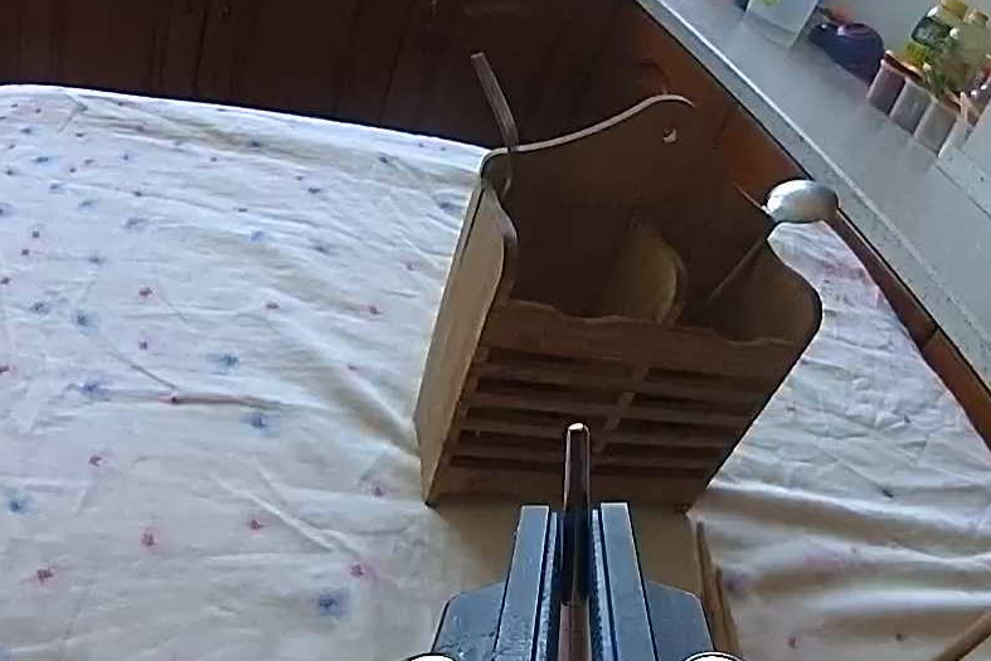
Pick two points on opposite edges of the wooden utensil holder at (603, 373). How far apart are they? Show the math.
Real span ~ 17.0 cm
Edges: (599, 475), (665, 93)
Span in pixels = sqrt((665 - 599)**2 + (475 - 93)**2) = 388 px
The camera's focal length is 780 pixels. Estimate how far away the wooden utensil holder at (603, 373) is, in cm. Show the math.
Depth = focal length * real span / span in pixels = 780 * 17.0 / 388 = 34.2 cm
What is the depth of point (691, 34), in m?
1.095
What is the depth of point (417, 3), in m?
1.233
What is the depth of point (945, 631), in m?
0.383
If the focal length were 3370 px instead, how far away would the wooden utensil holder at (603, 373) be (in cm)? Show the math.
Depth = focal length * real span / span in pixels = 3370 * 17.0 / 388 = 147.7 cm
